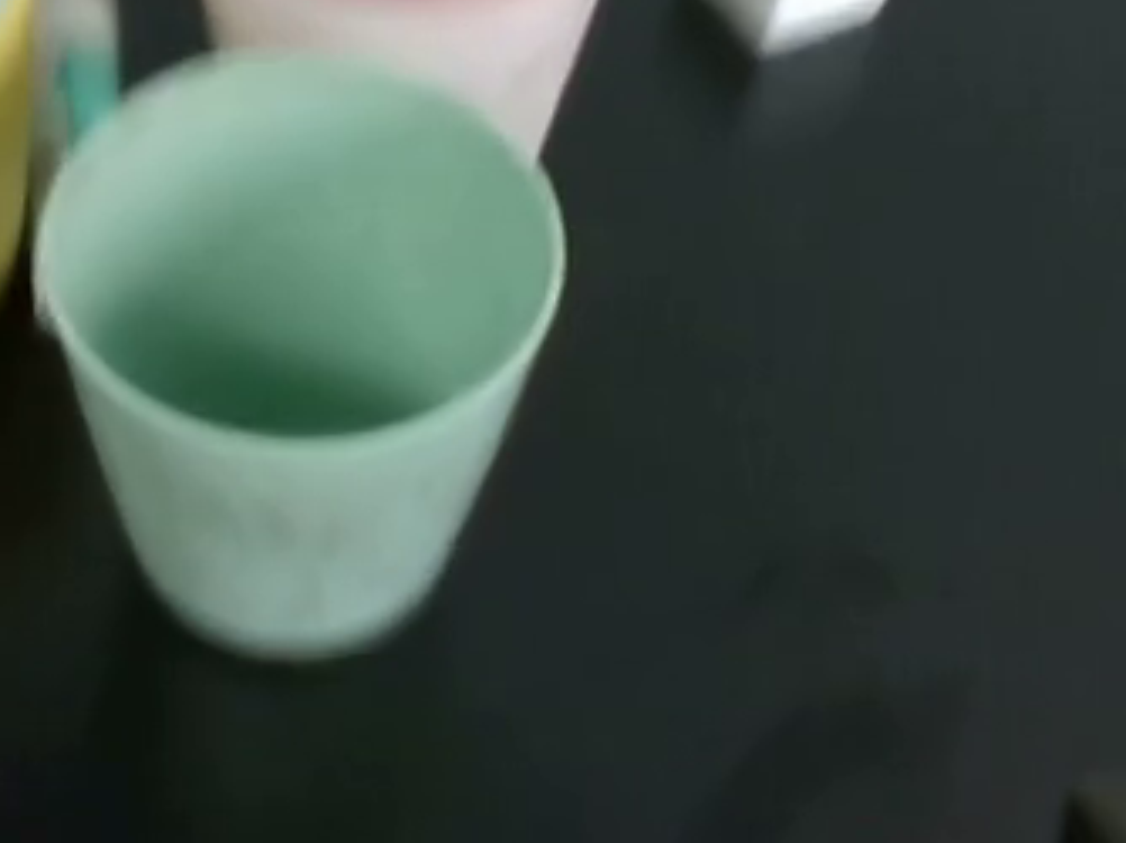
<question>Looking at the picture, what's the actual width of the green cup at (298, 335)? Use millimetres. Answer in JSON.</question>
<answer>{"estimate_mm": 79}</answer>
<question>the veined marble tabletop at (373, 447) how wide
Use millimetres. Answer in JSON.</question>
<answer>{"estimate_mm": null}</answer>
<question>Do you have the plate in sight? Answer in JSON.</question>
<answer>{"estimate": false}</answer>
